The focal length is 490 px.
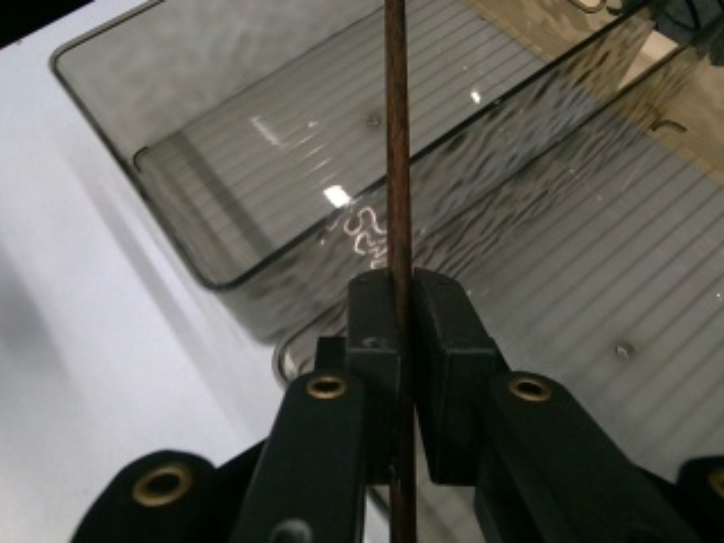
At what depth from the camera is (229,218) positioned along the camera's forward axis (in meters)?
0.270

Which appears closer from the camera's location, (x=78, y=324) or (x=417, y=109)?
(x=78, y=324)

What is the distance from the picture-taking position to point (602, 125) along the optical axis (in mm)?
210

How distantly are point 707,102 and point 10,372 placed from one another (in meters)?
0.383

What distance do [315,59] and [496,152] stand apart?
0.144 meters

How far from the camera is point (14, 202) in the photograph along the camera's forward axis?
28.3 cm

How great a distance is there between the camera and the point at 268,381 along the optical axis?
232mm

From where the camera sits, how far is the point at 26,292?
25.9 centimetres

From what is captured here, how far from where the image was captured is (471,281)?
9.73 inches

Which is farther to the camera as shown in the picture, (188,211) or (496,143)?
(188,211)

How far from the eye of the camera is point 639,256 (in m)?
0.248

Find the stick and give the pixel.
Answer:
(392, 136)

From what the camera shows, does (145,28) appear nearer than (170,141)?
Yes

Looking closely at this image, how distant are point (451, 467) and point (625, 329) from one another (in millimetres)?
192

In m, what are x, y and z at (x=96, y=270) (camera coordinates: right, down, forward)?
(-0.144, -0.001, 0.262)

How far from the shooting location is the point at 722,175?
0.266m

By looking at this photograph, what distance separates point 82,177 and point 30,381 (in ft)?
0.397

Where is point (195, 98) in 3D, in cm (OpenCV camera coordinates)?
(-9.9, -10.3, 29.0)
